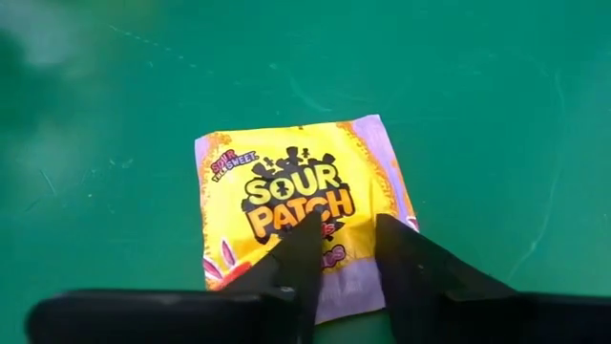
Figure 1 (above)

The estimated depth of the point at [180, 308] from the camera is 3.6 cm.
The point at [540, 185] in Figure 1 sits 10.0 cm from the camera.
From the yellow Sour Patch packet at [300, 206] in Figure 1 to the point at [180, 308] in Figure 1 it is 6.2 cm.
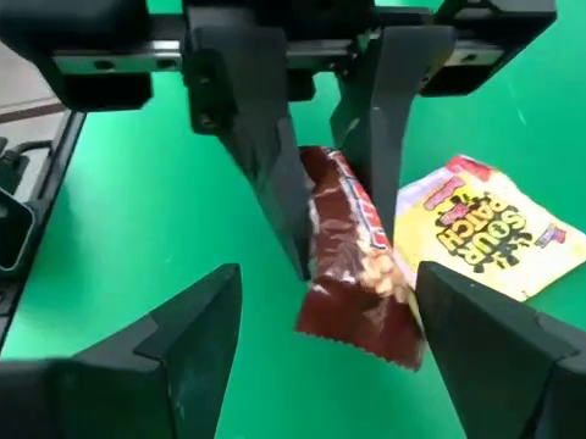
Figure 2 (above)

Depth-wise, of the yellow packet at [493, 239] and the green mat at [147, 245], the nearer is the yellow packet.
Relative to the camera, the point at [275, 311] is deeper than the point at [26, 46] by 8.0 cm.
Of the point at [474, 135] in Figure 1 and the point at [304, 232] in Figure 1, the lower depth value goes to the point at [304, 232] in Figure 1.
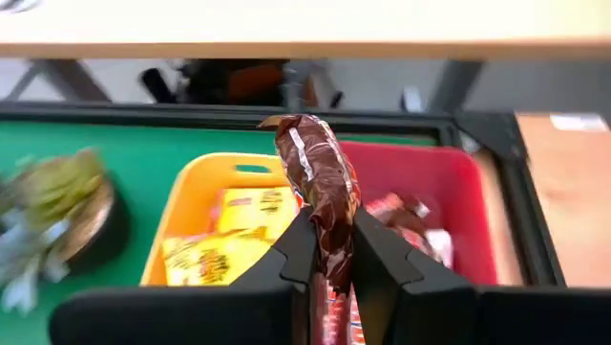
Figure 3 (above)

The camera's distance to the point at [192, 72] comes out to 94.8 cm.
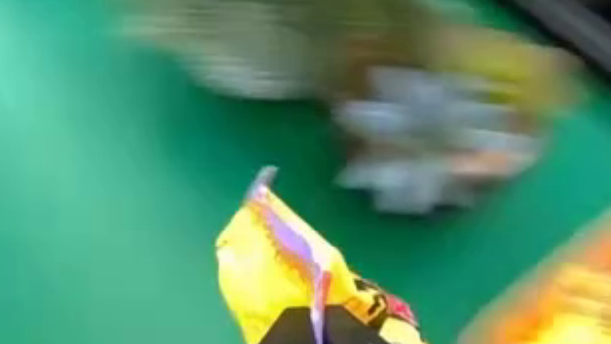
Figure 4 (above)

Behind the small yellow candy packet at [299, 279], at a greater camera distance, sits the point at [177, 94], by 28.1 cm.
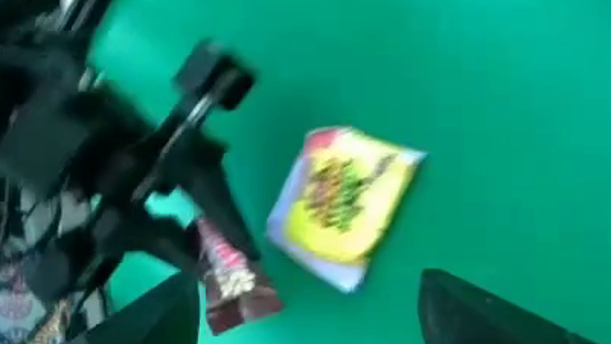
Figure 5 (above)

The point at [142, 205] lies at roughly 29.3 cm from the camera.
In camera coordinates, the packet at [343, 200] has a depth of 27.5 cm.
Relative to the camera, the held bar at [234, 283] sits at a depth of 25.9 cm.
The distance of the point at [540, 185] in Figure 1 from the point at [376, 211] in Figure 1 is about 5.5 cm.
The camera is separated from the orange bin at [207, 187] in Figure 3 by 27.7 cm.
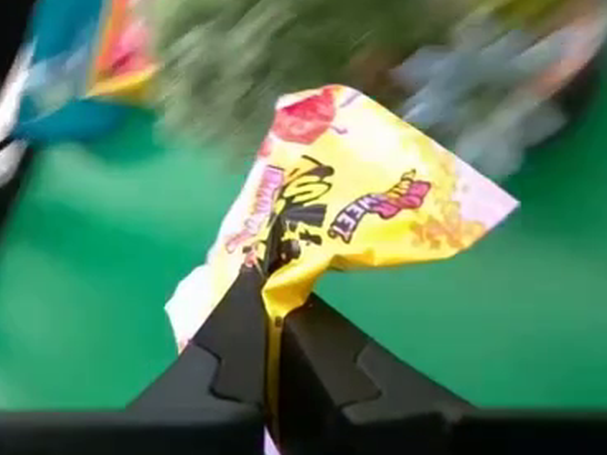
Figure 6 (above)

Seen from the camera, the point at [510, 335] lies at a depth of 27.2 cm.
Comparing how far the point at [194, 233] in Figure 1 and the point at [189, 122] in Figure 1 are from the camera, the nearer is the point at [194, 233] in Figure 1.
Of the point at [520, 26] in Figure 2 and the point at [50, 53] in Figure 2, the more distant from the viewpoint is the point at [520, 26] in Figure 2.
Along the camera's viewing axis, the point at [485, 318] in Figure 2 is 7.4 cm out.
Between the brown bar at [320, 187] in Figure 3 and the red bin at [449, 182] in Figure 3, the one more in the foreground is the brown bar.
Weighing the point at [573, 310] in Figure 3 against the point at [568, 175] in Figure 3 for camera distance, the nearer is the point at [573, 310] in Figure 3.
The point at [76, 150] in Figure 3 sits 35.0 cm from the camera.
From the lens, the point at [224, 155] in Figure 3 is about 26.2 cm away.
